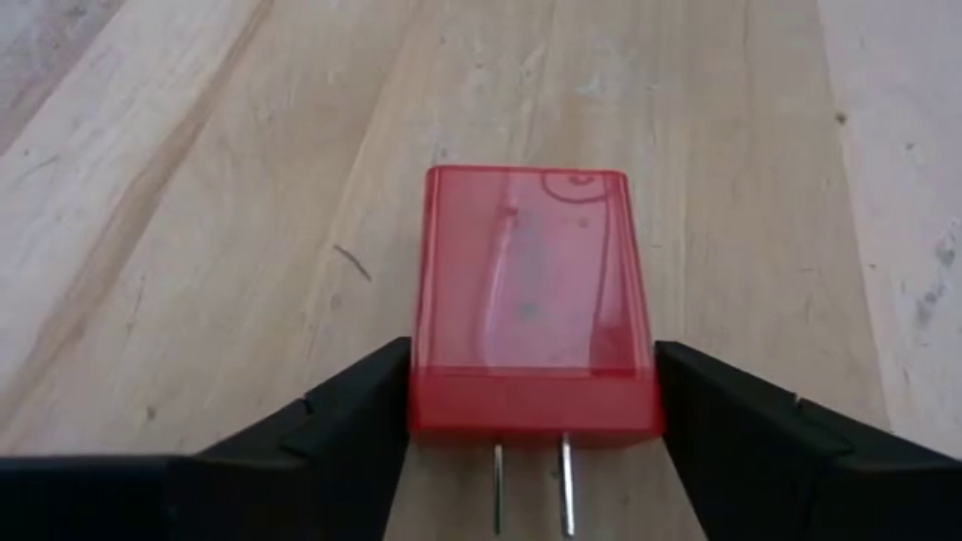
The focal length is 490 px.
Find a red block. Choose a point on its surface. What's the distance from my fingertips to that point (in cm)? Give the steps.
Where the fingertips would meet: at (530, 356), depth: about 10.9 cm
Red block: at (532, 368), depth: about 8.7 cm
Forward = object depth - fingertip depth = 8.7 - 10.9 = -2.2 cm
Right of the fingertips: about -0.2 cm
Down from the fingertips: about -0.2 cm
Straight-line distance = sqrt(forward^2 + right^2 + down^2) = sqrt((-2.2)^2 + (-0.2)^2 + (-0.2)^2) = 2.2 cm
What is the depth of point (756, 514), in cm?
6.9
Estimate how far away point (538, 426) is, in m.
0.08
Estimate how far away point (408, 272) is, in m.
0.12
